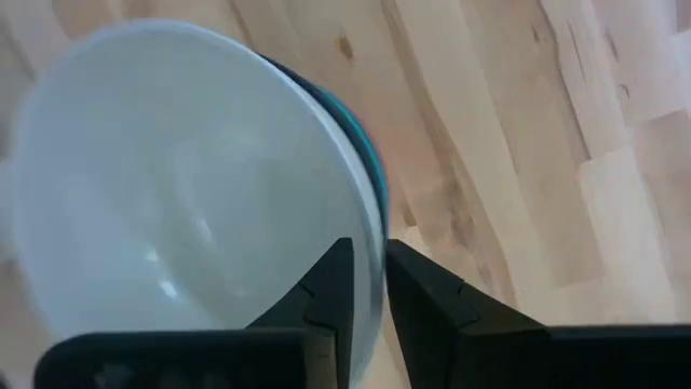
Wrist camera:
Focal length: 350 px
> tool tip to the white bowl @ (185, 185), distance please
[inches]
~3.6 in
